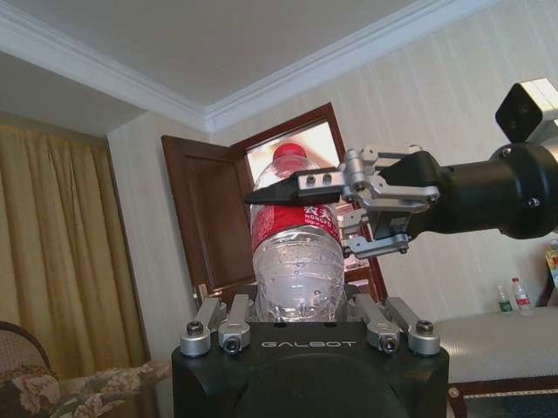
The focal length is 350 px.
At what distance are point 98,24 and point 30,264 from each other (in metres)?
1.52

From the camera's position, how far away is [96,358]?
2398 mm

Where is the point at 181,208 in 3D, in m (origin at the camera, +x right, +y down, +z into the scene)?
(-0.633, -0.031, 2.208)

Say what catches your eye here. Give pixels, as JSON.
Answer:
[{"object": "bottle", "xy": [296, 252]}]

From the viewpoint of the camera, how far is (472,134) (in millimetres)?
2205

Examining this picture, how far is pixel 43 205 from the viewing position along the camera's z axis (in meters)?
2.38

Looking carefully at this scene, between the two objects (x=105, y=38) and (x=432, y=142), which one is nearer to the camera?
(x=105, y=38)

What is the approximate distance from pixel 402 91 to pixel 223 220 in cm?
155.5

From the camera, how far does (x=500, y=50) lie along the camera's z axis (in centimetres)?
216.1

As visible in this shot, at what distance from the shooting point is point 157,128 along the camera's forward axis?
7.916ft

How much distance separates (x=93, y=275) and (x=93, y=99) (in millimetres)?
1286

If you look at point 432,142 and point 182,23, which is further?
point 432,142

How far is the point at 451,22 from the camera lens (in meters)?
2.28

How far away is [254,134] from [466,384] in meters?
2.23

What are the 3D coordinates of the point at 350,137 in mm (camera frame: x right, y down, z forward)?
(515, -565, 2537)

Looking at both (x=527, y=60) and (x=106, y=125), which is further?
(x=106, y=125)

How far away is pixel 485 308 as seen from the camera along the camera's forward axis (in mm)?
2151

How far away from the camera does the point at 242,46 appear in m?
2.33
